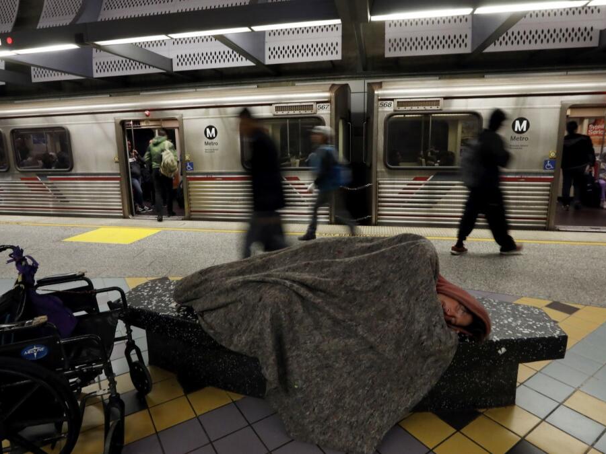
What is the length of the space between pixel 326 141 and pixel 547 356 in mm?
3370

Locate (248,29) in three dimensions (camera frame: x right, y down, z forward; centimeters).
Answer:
(-61, -218, 443)

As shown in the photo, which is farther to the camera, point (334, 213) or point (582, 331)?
point (334, 213)

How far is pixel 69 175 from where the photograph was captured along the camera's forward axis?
7.89 m

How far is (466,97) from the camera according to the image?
5972 mm

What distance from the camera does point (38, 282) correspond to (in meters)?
2.18

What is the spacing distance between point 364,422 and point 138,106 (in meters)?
6.95

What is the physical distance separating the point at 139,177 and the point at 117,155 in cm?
125

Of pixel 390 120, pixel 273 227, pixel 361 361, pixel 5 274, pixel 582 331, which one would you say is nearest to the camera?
pixel 361 361

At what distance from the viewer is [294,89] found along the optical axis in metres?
6.55

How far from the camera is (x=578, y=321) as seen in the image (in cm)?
323

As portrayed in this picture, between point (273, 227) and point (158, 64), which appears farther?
point (158, 64)

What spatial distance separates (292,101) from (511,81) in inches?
128

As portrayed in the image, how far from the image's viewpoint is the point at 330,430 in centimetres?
191

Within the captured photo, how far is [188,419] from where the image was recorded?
2.15 m

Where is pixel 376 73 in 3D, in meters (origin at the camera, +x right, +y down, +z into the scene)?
(1.34, -2.81, 7.39)

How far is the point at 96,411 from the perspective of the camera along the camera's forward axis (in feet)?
7.34

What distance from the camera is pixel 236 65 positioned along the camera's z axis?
7.37 meters

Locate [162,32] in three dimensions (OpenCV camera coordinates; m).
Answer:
(-1.56, -2.16, 4.44)

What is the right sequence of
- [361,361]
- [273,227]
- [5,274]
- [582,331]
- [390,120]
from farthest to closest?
1. [390,120]
2. [5,274]
3. [273,227]
4. [582,331]
5. [361,361]

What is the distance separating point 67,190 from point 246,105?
13.8ft

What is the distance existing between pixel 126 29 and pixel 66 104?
13.0 ft

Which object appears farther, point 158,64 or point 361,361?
point 158,64
